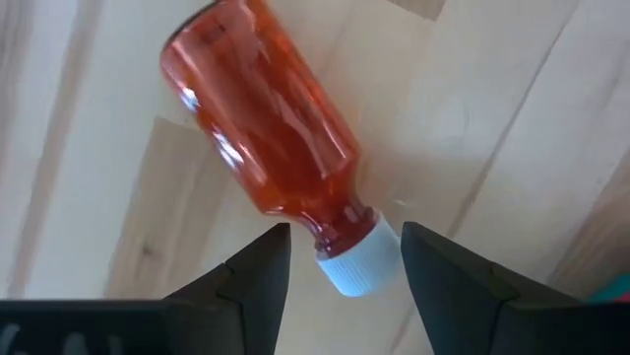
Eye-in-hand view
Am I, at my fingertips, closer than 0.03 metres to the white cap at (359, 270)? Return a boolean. true
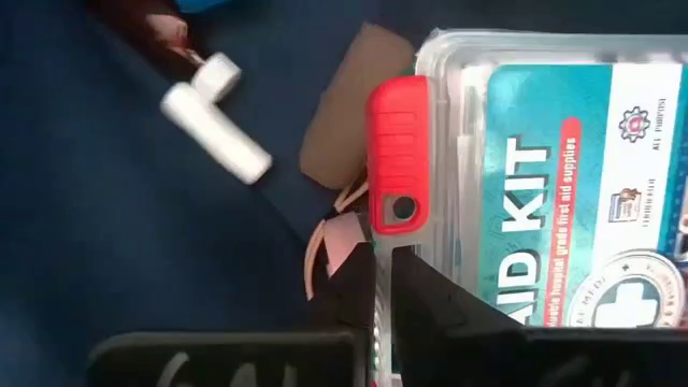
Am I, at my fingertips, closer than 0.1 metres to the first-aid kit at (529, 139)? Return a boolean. true
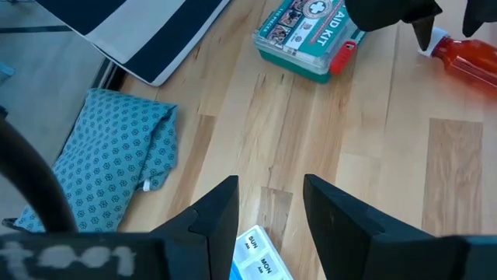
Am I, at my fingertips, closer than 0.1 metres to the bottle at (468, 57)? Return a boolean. false
